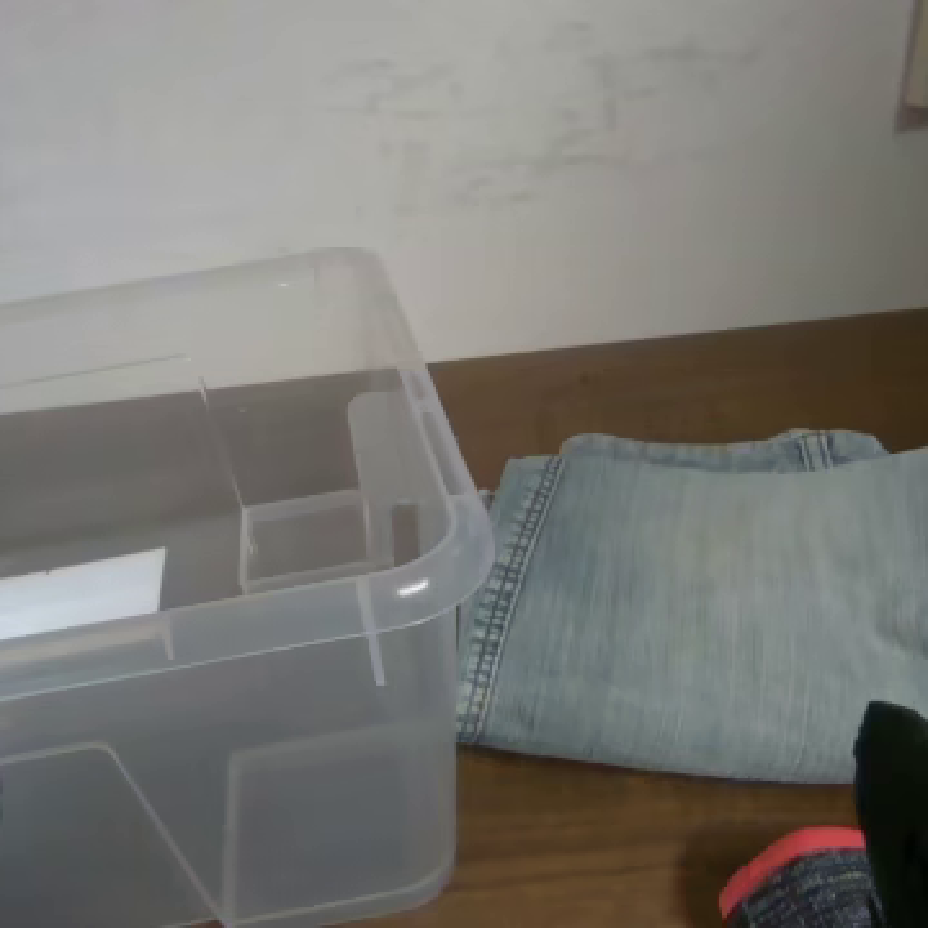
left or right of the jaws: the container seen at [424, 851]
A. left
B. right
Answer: B.
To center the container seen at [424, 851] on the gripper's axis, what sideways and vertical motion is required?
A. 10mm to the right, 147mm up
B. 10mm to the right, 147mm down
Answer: B.
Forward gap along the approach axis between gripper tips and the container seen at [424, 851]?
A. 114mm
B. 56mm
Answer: A.
